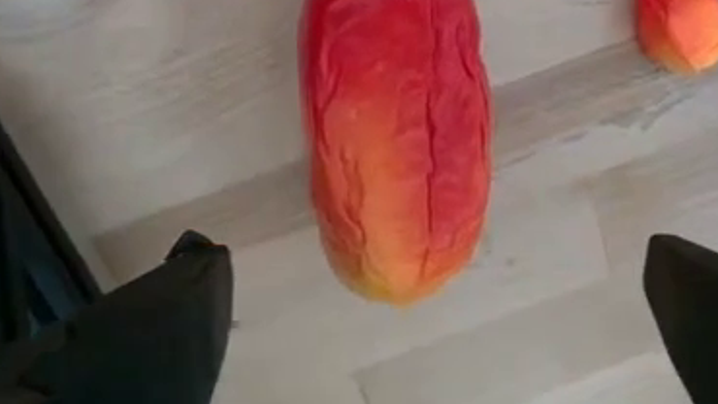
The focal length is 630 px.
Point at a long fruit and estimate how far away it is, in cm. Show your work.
Location: (398, 109)
Endpoints: (302, 121), (489, 99)
Size in the image = sqrt((489 - 302)^2 + (121 - 99)^2) = 188 px
Real size ≈ 5.2 cm
Depth = focal length * real size / size in the image = 630 * 5.2 / 188 = 17.4 cm
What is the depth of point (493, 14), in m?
0.216
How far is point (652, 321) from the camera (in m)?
0.276
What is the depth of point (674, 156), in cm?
24.6
